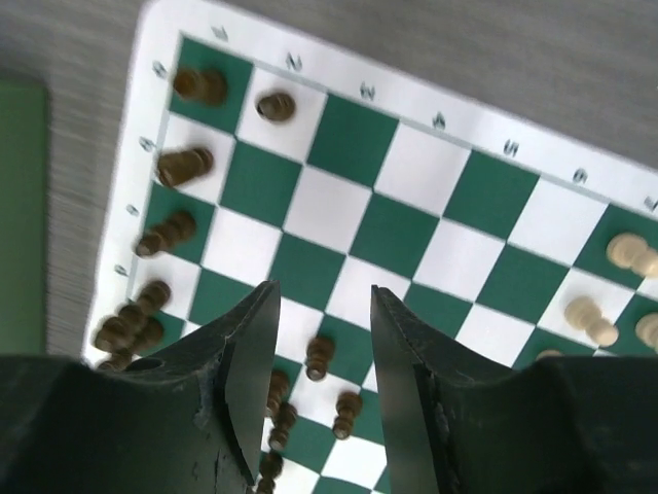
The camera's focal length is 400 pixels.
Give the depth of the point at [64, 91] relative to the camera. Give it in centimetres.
Around 20.2 cm
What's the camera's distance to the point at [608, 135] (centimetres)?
Around 18.7 cm
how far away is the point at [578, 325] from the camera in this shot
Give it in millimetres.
Around 207 mm
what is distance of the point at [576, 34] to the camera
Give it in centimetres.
Around 17.6 cm
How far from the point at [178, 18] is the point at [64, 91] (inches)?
Around 2.8 in
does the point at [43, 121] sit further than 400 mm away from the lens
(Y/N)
N
